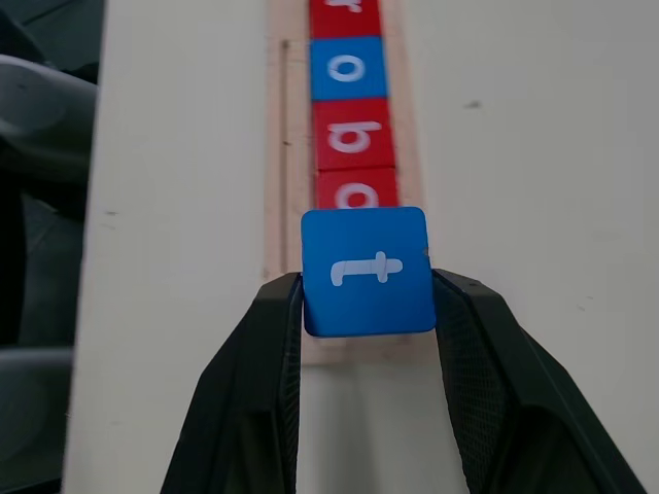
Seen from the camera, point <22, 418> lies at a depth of 26.8 cm.
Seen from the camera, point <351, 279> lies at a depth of 9.5 cm.
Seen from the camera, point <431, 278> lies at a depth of 9.6 cm.
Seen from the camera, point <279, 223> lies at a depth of 16.4 cm.
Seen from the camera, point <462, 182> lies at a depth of 16.5 cm.
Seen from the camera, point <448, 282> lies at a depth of 8.8 cm.
